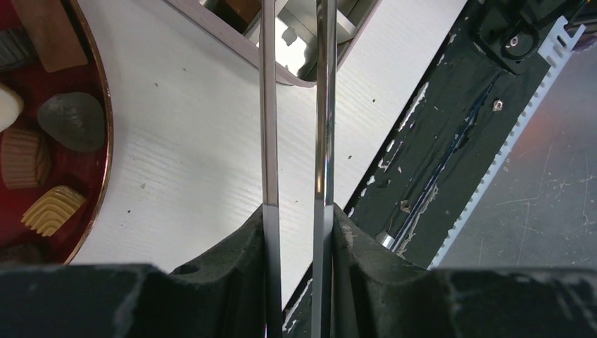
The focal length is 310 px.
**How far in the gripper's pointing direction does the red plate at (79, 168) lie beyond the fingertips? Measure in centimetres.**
About 4.3 cm along the axis.

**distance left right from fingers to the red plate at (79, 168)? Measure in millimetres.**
140 mm left to line up with the red plate at (79, 168).

